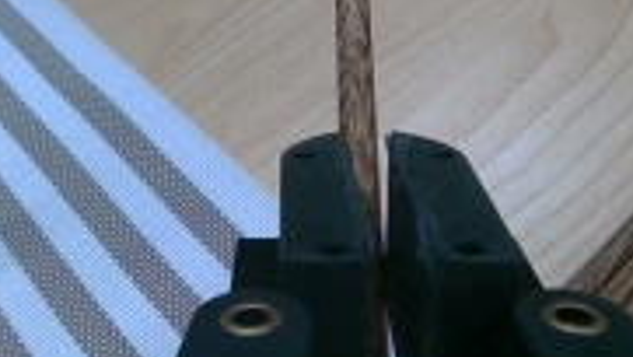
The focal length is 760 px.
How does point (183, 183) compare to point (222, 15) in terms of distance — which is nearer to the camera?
point (183, 183)

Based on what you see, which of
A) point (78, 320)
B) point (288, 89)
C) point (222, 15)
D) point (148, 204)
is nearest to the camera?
point (78, 320)

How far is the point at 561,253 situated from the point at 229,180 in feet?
0.333

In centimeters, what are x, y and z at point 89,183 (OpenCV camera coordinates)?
(-7.4, 0.2, 24.3)

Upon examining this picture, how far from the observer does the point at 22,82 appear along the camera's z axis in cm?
27.2

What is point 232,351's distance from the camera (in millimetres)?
67

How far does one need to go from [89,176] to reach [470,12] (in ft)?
0.481

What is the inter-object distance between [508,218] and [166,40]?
140mm

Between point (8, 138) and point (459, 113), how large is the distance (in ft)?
0.501

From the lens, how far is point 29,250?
9.04 inches

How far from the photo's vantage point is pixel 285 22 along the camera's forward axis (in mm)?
281

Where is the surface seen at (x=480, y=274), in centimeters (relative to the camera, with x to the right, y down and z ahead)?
(1.7, 1.0, 7.8)

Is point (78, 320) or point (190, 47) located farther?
point (190, 47)

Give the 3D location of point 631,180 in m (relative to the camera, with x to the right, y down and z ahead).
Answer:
(0.094, 0.000, 0.230)

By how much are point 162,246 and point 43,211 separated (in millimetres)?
43

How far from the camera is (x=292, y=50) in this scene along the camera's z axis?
0.272m

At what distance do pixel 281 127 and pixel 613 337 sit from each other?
189mm

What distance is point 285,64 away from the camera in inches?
10.58

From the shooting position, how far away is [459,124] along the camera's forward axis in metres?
0.247

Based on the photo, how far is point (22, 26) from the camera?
0.952ft

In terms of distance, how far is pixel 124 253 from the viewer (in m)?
0.227

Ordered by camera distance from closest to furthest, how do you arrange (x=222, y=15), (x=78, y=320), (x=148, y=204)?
1. (x=78, y=320)
2. (x=148, y=204)
3. (x=222, y=15)

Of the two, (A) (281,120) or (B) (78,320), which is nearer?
(B) (78,320)
